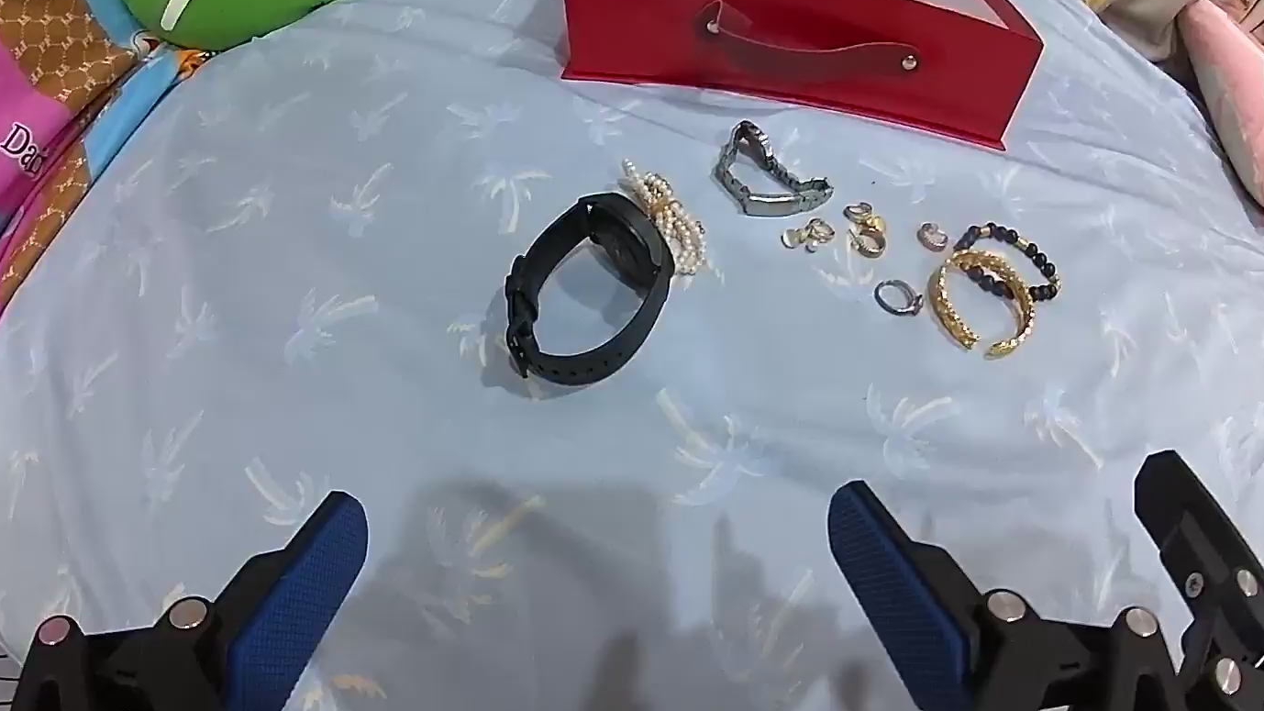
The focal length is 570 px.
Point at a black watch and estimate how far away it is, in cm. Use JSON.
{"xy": [610, 219], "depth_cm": 23.0}
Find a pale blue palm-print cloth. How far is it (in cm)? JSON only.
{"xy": [600, 679], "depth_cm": 16.0}
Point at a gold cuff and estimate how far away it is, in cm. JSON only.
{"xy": [961, 261], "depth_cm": 24.9}
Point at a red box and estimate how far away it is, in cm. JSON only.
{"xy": [793, 0], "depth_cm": 28.2}
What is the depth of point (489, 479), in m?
0.203
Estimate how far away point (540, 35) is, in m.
0.403
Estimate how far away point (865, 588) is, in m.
0.090
